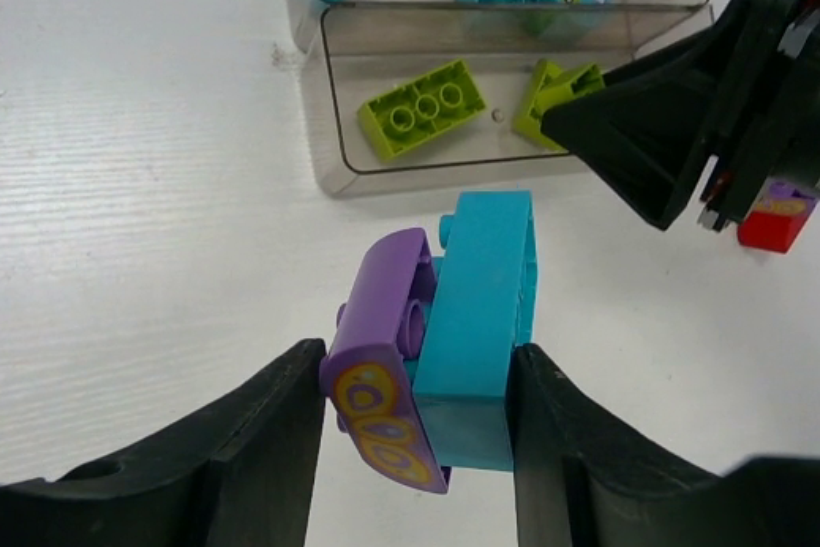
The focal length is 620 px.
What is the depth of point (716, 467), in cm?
41.2
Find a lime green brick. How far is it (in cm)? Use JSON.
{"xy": [400, 119], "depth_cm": 33.0}
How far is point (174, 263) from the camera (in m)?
0.302
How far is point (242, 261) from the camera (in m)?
0.313
